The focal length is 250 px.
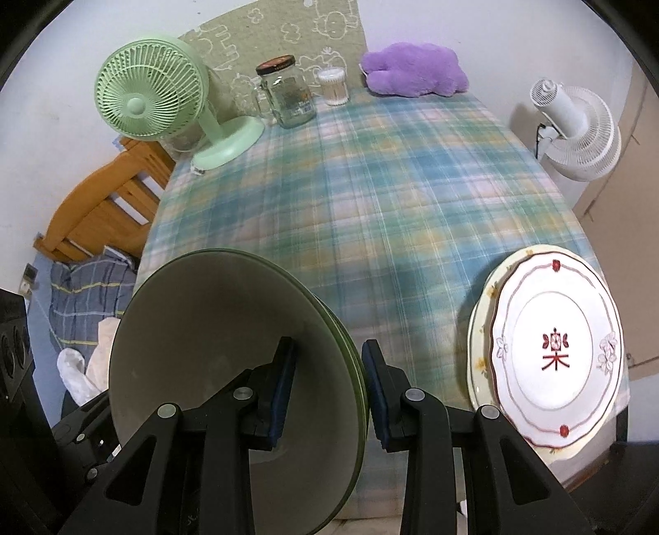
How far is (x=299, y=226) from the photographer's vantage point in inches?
12.22

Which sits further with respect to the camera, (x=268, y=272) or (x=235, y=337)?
(x=235, y=337)

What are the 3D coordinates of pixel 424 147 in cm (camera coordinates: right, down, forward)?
(14.6, -20.4, 32.7)

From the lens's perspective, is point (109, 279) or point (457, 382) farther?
point (109, 279)

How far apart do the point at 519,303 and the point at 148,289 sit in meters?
0.264

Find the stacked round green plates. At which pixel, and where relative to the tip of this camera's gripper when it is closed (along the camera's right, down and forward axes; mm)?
(231,362), offset (-56, 10, 3)

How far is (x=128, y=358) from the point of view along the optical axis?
0.328 ft

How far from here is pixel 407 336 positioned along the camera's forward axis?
22.8 centimetres

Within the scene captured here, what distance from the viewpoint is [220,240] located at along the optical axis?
33.5 centimetres

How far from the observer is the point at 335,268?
0.902 ft

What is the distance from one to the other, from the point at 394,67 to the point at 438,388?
548 mm

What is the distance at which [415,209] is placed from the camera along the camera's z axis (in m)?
0.284

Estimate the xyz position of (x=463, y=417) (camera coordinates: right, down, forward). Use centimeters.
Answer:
(4.6, 4.6, 6.8)

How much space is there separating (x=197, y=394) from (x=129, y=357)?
46 millimetres

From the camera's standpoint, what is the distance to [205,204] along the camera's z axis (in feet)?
1.251

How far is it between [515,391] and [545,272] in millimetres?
114

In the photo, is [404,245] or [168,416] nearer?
[168,416]

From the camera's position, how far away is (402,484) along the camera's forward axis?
16.8 centimetres
